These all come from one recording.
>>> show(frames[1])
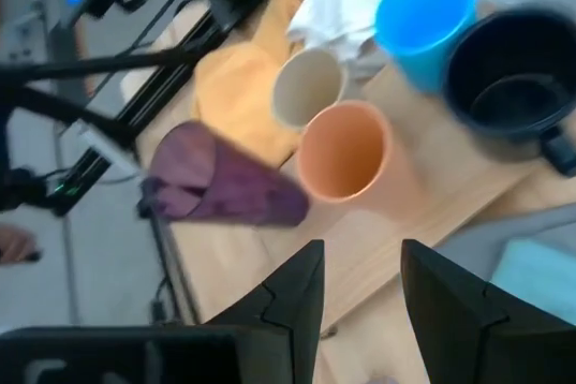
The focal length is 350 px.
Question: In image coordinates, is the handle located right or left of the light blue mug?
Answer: Right

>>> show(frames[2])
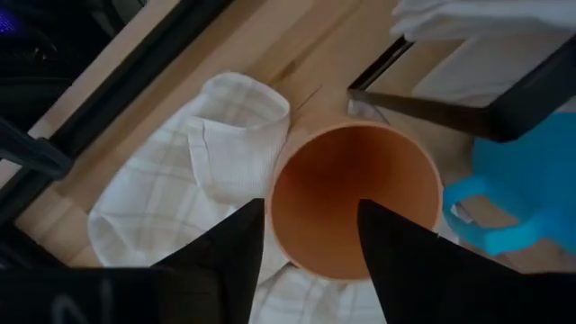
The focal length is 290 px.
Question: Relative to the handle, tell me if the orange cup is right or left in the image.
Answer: Left

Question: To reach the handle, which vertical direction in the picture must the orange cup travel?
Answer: Down

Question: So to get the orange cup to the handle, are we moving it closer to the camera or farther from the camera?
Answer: Closer

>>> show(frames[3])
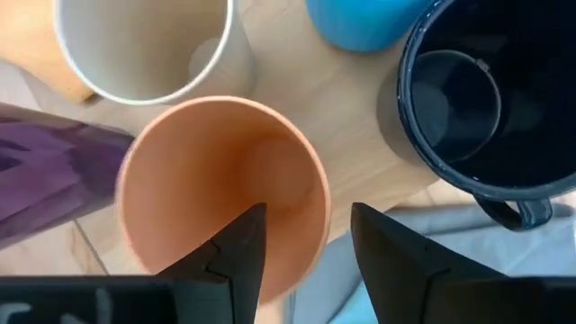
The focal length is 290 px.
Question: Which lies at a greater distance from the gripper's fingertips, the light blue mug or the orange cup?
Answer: The light blue mug

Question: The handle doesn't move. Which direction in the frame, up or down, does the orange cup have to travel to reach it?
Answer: Down

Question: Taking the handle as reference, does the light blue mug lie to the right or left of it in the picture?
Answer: Left

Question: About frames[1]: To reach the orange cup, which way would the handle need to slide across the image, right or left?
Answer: Left

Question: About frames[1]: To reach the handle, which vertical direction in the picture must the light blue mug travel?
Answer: Down

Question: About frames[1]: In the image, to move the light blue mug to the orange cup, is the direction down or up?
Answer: Down

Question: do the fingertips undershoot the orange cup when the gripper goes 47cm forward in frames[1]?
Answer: No

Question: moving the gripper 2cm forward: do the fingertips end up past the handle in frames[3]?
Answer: No

